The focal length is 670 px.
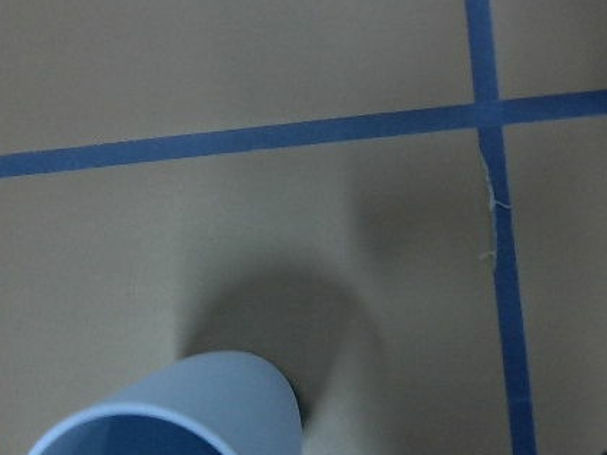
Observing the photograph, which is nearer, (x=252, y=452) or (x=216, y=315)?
(x=252, y=452)

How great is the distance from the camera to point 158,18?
0.287 meters

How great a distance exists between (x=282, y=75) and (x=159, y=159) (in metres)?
0.064

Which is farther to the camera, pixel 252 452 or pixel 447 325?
pixel 447 325

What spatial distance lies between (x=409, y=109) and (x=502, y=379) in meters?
0.118

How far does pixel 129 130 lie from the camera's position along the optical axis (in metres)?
0.293

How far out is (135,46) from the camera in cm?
29.0

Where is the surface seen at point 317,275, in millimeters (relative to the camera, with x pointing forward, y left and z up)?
(284, -6, -20)

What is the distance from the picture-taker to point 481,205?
10.66 inches

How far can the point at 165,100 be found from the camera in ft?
0.950

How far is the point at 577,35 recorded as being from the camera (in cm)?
26.0

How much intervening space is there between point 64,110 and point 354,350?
16.3 cm

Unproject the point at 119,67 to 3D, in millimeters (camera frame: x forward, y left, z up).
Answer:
(292, 79, 69)

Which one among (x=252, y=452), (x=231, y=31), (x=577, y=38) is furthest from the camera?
(x=231, y=31)

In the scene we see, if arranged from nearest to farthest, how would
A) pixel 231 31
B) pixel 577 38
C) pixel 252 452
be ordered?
pixel 252 452, pixel 577 38, pixel 231 31

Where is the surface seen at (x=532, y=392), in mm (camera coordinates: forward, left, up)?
(272, -95, -68)

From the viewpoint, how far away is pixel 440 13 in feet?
0.880

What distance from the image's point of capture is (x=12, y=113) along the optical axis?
0.301 metres

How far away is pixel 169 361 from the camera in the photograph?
11.73 inches

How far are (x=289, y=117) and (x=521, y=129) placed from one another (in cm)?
9.5

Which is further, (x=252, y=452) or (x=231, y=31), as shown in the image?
(x=231, y=31)

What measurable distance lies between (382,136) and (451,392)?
111 mm

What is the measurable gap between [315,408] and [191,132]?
0.426 feet
